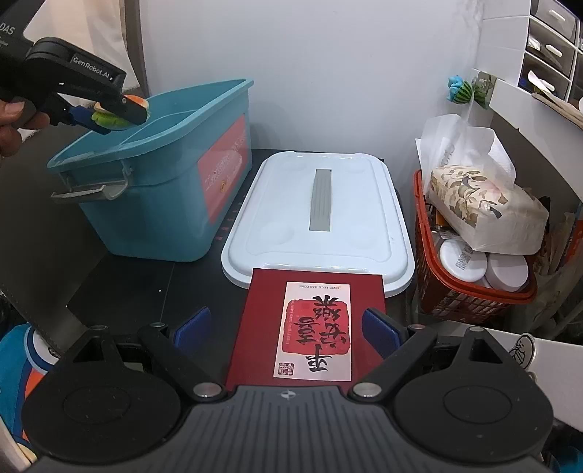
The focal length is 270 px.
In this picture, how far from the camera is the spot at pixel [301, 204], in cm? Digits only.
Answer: 32.3
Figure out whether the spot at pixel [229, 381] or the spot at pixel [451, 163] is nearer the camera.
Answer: spot at pixel [229, 381]
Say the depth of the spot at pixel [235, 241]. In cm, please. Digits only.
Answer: 28.4
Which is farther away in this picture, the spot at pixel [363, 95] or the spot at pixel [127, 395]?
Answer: spot at pixel [363, 95]
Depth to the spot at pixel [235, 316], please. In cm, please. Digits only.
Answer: 23.6
